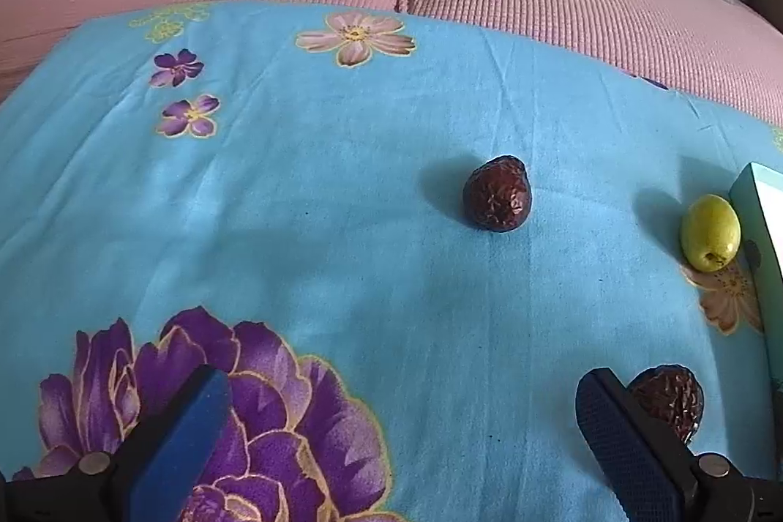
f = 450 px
Operator: If a box is put right beside the green fruit near column 711, row 231 on its right-hand side in the picture, is it horizontally closer to the dark wrinkled fruit near column 495, row 198 than the green fruit near column 711, row 231 is?
[1] yes [2] no
Robot: 2
Operator: Would it be a mistake to describe the green fruit near column 711, row 231 as being to the left of the dark wrinkled fruit near column 495, row 198 in this photo?
[1] yes [2] no
Robot: 1
